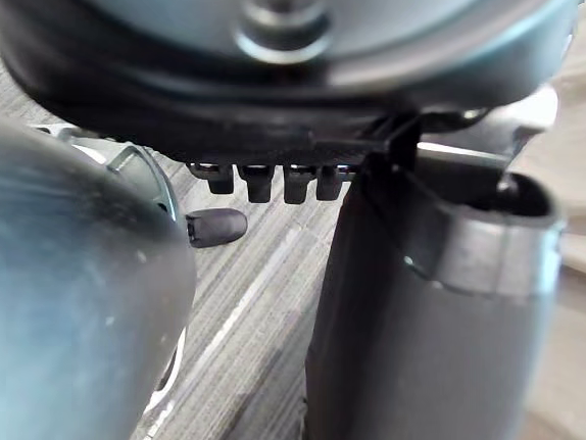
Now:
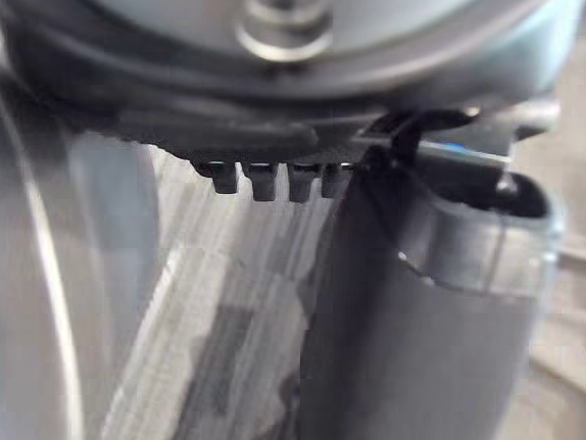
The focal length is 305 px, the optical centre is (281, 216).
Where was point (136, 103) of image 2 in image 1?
on the gripper
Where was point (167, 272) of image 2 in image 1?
[282, 245]
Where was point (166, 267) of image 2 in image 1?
[282, 241]
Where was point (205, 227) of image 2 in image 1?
[323, 219]
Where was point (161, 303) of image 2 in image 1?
[268, 270]
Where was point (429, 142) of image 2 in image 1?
moved
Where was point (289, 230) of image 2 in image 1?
hidden
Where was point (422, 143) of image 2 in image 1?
moved
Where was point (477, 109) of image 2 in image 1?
moved
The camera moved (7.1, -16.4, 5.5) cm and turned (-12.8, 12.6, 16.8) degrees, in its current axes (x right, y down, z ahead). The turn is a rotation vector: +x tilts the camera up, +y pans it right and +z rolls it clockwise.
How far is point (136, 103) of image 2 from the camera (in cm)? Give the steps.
Same point in image 1: it moves with the camera, so can't triangulate
Depth ≈ 5.6 cm
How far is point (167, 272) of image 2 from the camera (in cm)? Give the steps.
Same point in image 1: (282, 245)
Lens distortion: small
Corrected for the turn = (282, 245) rotated by (12.8, -12.6, -16.8) degrees = (213, 186)
Shift in y = 186 - 272 = -86 px
Pixels from centre = 186 - 216 = -30 px
Depth = (focal length · move down - pixels from centre · move ahead) / shift = (305 · (-16.4) - (-30) · 5.5) / (-86) = (-5002 - (-165)) / (-86) = -4837 / (-86) = 56.2 cm
